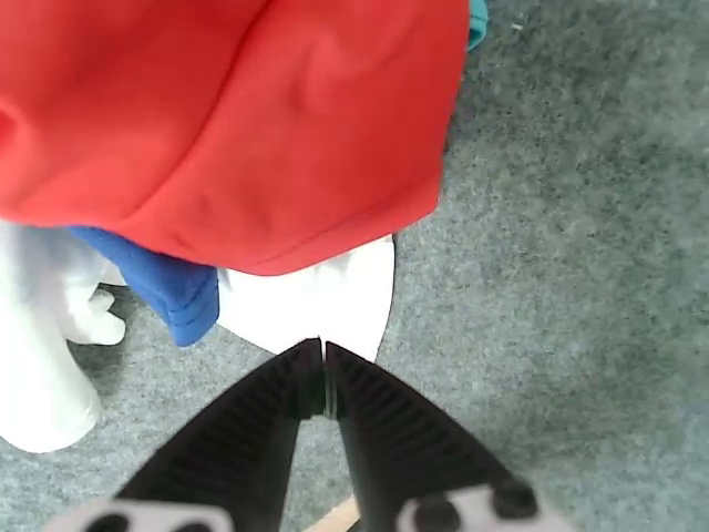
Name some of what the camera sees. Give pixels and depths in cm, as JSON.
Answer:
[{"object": "blue shirt", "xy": [167, 294], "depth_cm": 13.4}]

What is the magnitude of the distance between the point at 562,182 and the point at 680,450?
150mm

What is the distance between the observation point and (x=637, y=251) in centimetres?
20.1

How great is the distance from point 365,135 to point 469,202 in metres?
0.066

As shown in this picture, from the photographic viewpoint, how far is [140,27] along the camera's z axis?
0.081 metres

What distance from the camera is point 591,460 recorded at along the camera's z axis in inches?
9.36

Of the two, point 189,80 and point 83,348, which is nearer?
point 189,80

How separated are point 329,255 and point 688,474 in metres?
0.218

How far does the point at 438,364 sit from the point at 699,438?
13.4 centimetres

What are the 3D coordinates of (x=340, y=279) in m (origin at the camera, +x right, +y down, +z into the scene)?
(-0.005, 0.005, 0.177)

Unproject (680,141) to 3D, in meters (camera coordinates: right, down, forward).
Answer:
(0.121, -0.046, 0.185)

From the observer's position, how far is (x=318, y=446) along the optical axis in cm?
23.0

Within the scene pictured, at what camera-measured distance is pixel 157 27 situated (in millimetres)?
85

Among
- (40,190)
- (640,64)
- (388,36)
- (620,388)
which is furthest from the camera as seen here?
(620,388)

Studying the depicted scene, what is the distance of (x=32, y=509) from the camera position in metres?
0.244

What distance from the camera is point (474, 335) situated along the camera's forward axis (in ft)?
0.696

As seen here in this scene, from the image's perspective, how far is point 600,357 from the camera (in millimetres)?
218

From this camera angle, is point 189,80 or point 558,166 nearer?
point 189,80
